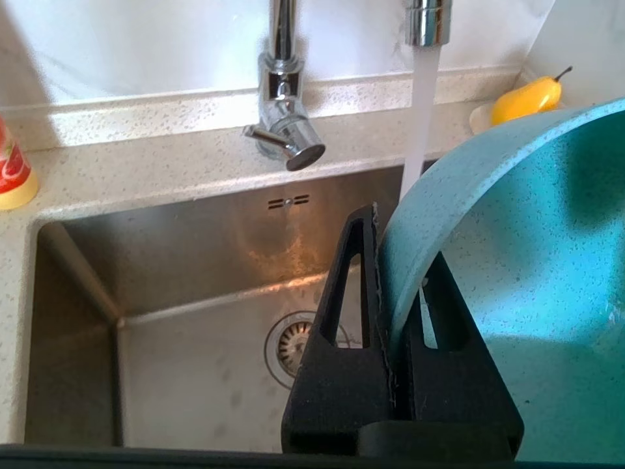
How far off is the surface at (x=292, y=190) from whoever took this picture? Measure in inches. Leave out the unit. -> 19.3
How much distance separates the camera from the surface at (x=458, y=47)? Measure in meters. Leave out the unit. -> 0.558
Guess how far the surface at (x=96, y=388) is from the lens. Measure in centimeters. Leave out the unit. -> 46.4
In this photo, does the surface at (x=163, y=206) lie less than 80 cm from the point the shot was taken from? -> Yes
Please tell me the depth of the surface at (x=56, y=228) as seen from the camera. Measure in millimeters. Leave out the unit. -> 427
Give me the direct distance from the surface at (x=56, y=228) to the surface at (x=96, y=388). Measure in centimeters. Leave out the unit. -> 17.6
